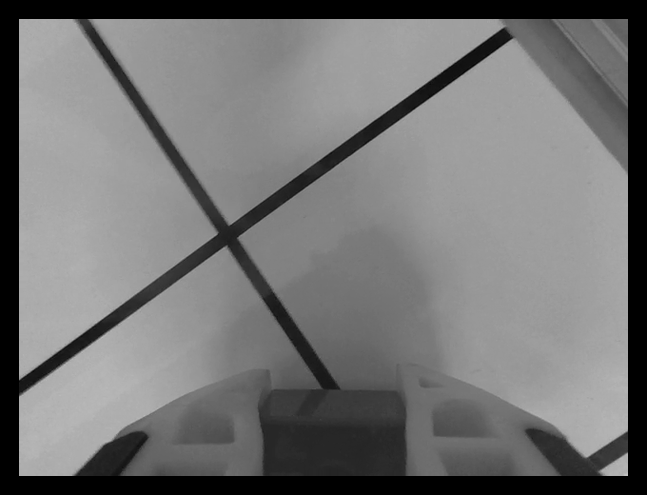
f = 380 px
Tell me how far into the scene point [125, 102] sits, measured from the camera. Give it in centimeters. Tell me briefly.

10.8 centimetres or so.

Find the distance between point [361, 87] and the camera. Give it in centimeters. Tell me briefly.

Estimated at 10.2 centimetres.

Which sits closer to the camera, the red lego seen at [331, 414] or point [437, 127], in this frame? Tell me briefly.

The red lego seen at [331, 414] is the nearer one.

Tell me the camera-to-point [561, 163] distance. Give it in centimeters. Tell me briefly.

Looks like 9.6 centimetres.

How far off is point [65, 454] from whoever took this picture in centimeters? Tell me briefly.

10.4 centimetres, roughly.

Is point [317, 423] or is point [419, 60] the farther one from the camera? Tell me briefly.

Point [419, 60] sits farther back.

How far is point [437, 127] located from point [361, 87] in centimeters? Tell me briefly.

My estimate is 2.3 centimetres.

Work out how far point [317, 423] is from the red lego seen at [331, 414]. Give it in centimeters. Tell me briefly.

Roughly 0.4 centimetres in a straight line.

